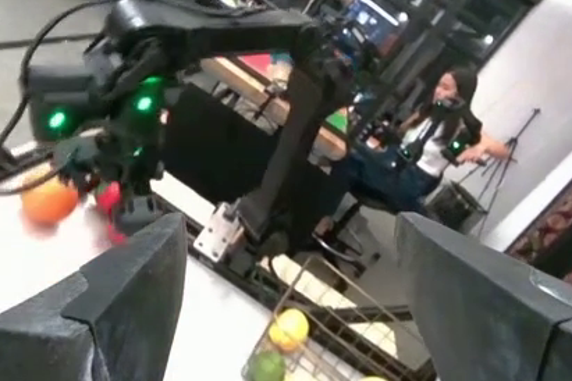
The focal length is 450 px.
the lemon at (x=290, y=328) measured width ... 2.4 in
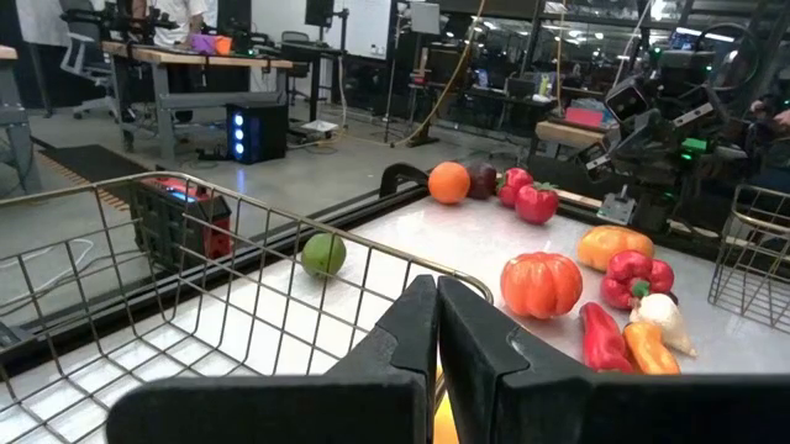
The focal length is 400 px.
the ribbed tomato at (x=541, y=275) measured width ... 3.0 in
